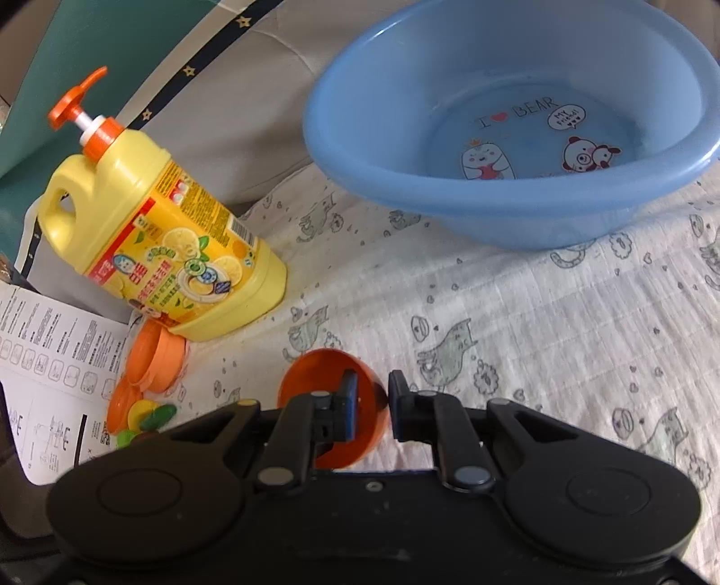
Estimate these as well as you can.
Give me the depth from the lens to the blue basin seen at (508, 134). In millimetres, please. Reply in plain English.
Somewhere near 232mm.
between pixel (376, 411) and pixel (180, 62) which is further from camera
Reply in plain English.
I think pixel (180, 62).
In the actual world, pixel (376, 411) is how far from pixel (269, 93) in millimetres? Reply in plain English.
My estimate is 315mm.
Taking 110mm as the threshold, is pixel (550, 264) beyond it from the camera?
yep
